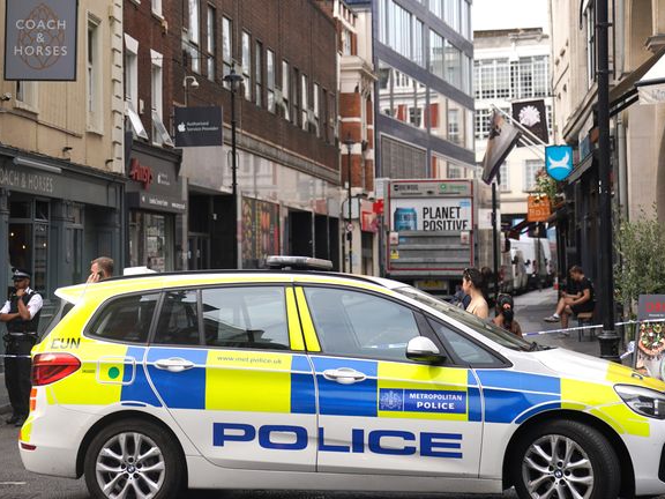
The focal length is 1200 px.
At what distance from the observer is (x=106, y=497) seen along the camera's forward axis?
25.2 feet

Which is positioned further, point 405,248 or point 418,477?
point 405,248

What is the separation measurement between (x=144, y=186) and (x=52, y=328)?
19259 mm

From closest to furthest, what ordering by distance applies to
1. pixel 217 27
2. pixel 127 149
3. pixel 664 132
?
pixel 664 132 → pixel 127 149 → pixel 217 27

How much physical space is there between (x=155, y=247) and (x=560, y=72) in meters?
17.8

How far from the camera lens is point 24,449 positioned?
794 cm

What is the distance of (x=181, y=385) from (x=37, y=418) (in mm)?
1032

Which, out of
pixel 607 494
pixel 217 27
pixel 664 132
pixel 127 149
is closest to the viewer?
pixel 607 494

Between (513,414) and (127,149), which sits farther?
(127,149)

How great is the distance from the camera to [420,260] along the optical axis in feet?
113

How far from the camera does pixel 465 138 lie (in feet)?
252

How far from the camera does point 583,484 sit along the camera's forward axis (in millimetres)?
7354

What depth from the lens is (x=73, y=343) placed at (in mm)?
7938

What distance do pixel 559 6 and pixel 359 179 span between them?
18.6 meters

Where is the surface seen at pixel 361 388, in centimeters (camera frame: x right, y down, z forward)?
(18, 87, 752)

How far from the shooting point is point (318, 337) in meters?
7.73

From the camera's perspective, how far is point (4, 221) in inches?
765

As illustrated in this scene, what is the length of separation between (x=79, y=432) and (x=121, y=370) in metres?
0.49

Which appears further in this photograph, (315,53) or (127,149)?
(315,53)

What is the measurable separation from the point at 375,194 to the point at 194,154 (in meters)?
27.7

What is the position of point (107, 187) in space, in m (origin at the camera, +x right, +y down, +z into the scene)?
(-4.69, -1.29, 24.89)

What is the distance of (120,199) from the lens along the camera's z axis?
2563 cm

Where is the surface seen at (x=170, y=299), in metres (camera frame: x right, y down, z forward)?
(-1.08, 0.34, 7.99)
